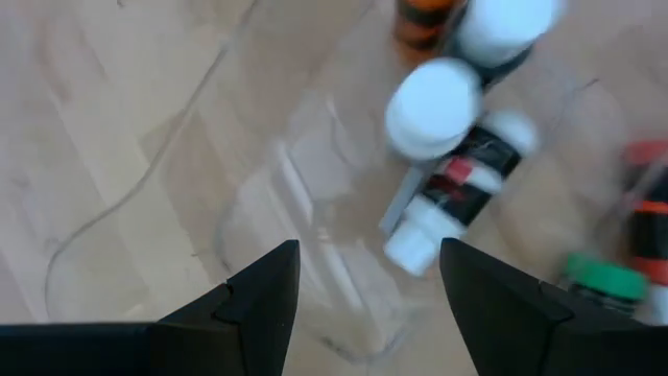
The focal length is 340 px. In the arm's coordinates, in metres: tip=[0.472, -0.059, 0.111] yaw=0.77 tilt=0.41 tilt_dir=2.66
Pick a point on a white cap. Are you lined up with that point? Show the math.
White cap: at (411, 249)
Spot straight below the gripper: (376, 228)
Offset right in the picture ~ 0.019 m
Offset up in the picture ~ -0.009 m
Picture right, in the arm's axes = (cos(yaw), sin(yaw)) = (cos(0.77), sin(0.77)) = (0.718, 0.696)
Picture up, in the arm's axes = (-sin(yaw), cos(yaw)) = (-0.696, 0.718)
Move = offset right * picture right + offset up * picture up = 0.019 * (0.718, 0.696) + (-0.009) * (-0.696, 0.718) = (0.020, 0.007) m
Target = tip + move = (0.472, -0.059) + (0.020, 0.007) = (0.492, -0.052) m
Length of the move = sqrt(0.020**2 + 0.007**2) = 0.021 m
Lined up (within 0.02 m)? 0.021 >= 0.02, so no
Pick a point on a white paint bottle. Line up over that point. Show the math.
White paint bottle: at (467, 179)
Spot straight below the gripper: (376, 228)
Offset right in the picture ~ 0.047 m
Offset up in the picture ~ 0.027 m
Picture right, in the arm's axes = (cos(yaw), sin(yaw)) = (cos(0.77), sin(0.77)) = (0.718, 0.696)
Picture up, in the arm's axes = (-sin(yaw), cos(yaw)) = (-0.696, 0.718)
Move = offset right * picture right + offset up * picture up = 0.047 * (0.718, 0.696) + 0.027 * (-0.696, 0.718) = (0.015, 0.052) m
Target = tip + move = (0.472, -0.059) + (0.015, 0.052) = (0.487, -0.007) m
Length of the move = sqrt(0.015**2 + 0.052**2) = 0.054 m
Lined up before the move (within 0.02 m)? 0.054 >= 0.02, so no
